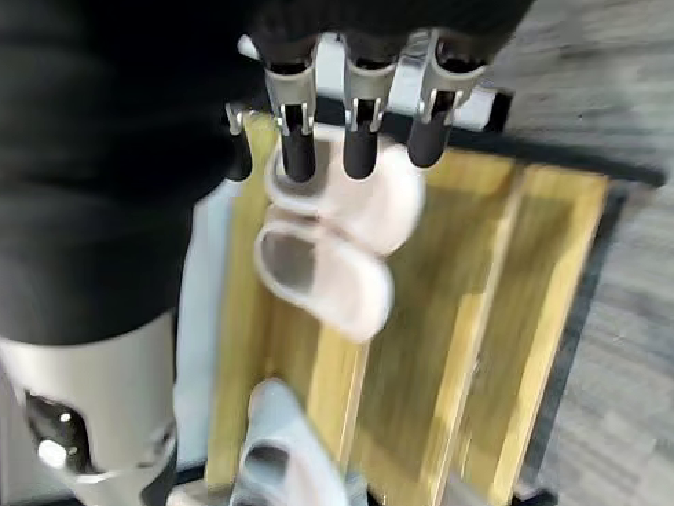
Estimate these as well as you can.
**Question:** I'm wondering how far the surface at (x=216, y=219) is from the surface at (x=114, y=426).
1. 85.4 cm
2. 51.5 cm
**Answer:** 2. 51.5 cm

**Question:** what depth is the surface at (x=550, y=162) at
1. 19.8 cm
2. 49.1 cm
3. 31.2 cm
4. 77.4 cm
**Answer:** 2. 49.1 cm

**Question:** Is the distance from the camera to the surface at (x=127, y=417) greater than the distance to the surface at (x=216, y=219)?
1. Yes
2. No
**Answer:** 2. No

